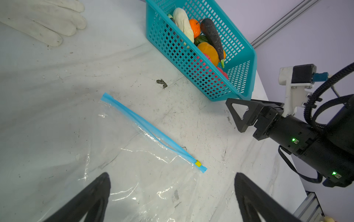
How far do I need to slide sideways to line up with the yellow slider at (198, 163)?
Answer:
6.1 centimetres right
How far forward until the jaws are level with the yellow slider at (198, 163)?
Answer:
about 15.4 centimetres
